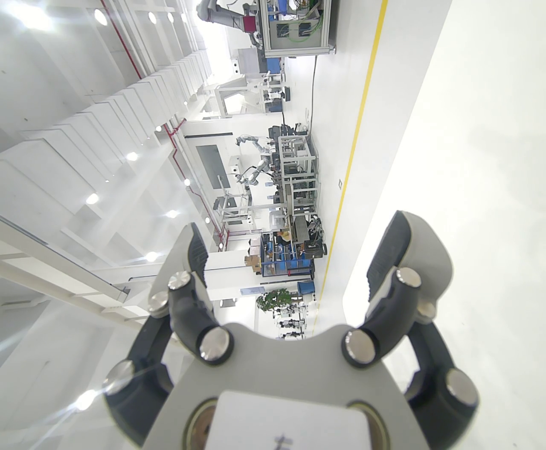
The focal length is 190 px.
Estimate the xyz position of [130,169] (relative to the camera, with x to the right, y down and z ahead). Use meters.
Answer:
(-3.999, -1.032, 4.768)

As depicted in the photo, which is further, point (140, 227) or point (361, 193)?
point (140, 227)

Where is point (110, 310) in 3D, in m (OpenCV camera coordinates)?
(-4.465, 2.506, 4.735)

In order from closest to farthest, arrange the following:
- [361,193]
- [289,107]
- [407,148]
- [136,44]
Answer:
1. [407,148]
2. [361,193]
3. [136,44]
4. [289,107]

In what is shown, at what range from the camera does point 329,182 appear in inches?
140.84

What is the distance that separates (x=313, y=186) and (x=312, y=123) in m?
1.458

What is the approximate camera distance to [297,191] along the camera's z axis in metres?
4.572

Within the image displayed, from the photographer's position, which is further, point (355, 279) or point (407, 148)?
point (355, 279)

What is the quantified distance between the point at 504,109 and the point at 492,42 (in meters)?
0.068

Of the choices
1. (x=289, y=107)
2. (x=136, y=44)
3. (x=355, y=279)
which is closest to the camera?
(x=355, y=279)

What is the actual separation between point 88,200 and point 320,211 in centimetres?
500.5

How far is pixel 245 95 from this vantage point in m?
6.315

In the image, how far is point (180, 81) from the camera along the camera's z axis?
537.8 centimetres

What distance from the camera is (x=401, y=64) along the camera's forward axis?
140.3cm

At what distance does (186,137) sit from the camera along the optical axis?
6.733m

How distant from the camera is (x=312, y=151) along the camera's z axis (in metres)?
4.326

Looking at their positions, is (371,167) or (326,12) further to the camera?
(326,12)

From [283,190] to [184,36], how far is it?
5.935 meters

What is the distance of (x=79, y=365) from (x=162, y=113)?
587.7 cm

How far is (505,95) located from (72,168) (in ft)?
18.420

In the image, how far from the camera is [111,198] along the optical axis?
4.422 meters

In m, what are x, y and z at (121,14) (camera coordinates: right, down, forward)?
(-3.715, -4.340, 4.171)

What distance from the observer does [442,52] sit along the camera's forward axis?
23.8 centimetres
